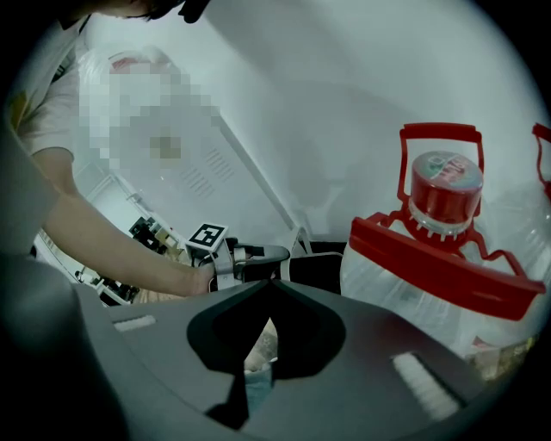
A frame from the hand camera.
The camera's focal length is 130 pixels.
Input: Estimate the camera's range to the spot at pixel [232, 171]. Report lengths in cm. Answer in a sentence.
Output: In this image, the depth of the spot at pixel [232, 171] is roughly 34.5 cm.
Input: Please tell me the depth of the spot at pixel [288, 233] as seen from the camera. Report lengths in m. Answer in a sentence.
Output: In camera coordinates, the spot at pixel [288, 233] has a depth of 0.535 m.
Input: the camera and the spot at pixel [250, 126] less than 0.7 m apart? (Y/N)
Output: Y
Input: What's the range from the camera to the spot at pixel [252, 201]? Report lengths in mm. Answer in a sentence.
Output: The camera sees the spot at pixel [252, 201] at a depth of 402 mm.
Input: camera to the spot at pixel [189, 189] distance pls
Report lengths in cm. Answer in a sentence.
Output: The distance from the camera to the spot at pixel [189, 189] is 26.6 cm.
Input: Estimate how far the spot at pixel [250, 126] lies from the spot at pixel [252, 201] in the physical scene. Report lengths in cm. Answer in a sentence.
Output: Between the spot at pixel [252, 201] and the spot at pixel [250, 126], the distance is 21.7 cm.
